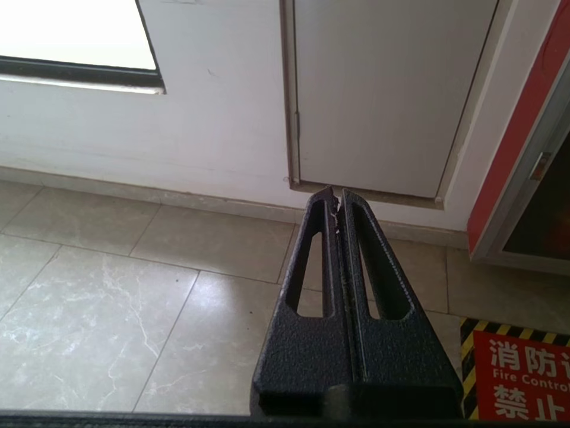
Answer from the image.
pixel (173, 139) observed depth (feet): 4.6
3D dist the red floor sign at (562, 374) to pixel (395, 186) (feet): 2.5
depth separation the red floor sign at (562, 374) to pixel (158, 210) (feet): 1.7
